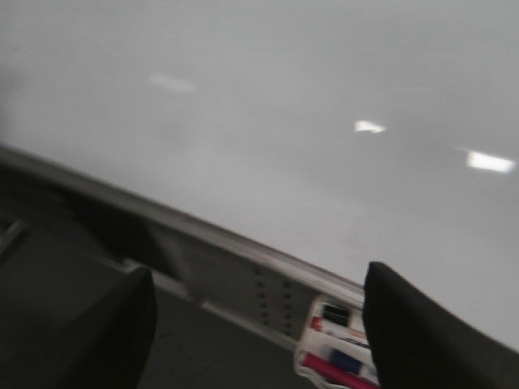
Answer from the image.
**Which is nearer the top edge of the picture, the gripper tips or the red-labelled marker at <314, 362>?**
The gripper tips are nearer the top of the picture than the red-labelled marker at <314, 362>.

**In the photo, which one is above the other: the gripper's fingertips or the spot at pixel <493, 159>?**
In the photo, the spot at pixel <493, 159> is above the gripper's fingertips.

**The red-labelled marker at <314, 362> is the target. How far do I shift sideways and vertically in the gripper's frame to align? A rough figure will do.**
Shift 6 cm to the right and 25 cm down.

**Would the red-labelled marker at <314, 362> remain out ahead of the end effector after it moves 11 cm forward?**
yes

